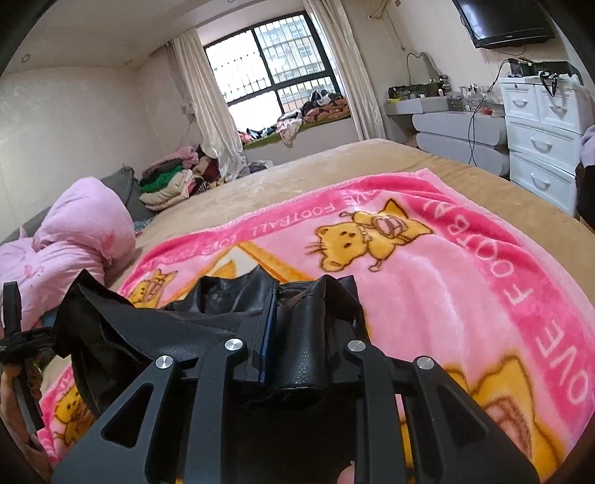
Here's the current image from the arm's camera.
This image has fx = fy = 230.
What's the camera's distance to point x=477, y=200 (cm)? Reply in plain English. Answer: Seen from the camera, point x=477, y=200 lies at a depth of 36.4 cm.
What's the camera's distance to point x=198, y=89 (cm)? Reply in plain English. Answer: Seen from the camera, point x=198, y=89 lies at a depth of 206.3 cm.
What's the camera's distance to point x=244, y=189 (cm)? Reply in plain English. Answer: Seen from the camera, point x=244, y=189 lies at a depth of 125.8 cm.
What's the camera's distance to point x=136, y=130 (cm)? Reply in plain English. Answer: Seen from the camera, point x=136, y=130 lies at a depth of 211.4 cm.
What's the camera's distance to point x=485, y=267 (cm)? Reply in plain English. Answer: Seen from the camera, point x=485, y=267 lies at a depth of 22.2 cm.
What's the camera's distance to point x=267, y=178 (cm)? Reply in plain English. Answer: Seen from the camera, point x=267, y=178 lies at a depth of 130.7 cm.
